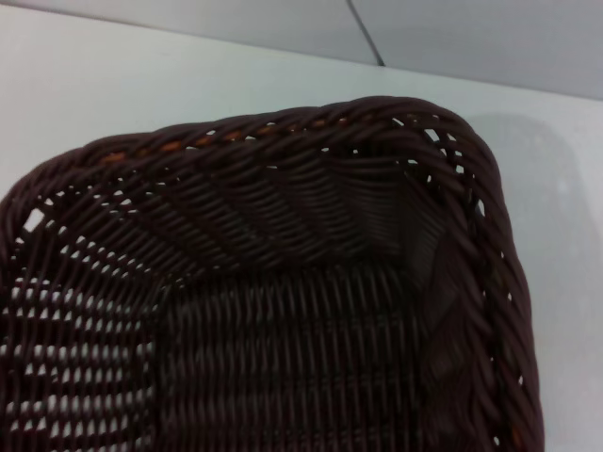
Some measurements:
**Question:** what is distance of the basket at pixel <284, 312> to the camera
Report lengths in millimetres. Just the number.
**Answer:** 273

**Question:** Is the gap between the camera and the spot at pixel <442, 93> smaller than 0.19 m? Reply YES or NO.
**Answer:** NO

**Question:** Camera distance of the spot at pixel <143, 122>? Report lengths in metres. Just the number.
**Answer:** 0.354

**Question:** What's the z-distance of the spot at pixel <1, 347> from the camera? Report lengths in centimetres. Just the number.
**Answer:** 23.8

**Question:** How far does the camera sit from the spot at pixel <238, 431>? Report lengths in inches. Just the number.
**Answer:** 10.4

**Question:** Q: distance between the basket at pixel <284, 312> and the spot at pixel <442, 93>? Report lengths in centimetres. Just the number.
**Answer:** 13.1

